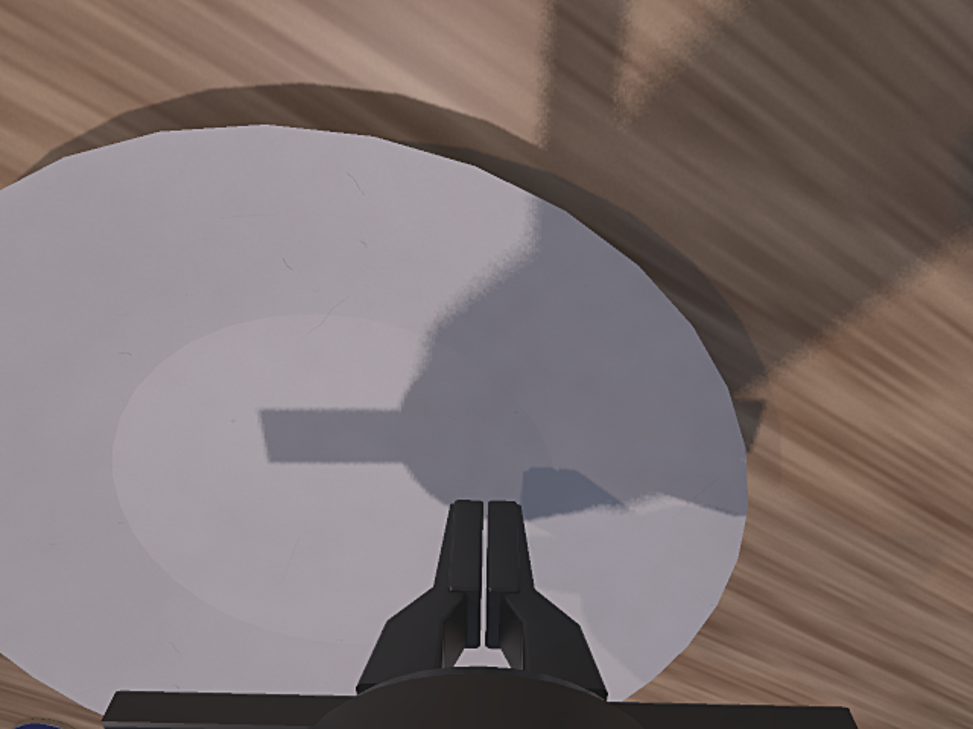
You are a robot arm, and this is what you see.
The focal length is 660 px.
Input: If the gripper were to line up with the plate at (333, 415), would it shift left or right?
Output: left
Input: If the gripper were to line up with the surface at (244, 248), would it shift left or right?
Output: left
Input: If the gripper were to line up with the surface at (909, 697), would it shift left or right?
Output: right
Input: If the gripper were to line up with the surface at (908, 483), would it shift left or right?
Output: right
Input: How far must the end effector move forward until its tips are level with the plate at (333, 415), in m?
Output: 0.023 metres
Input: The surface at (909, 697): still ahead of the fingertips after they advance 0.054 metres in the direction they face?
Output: no
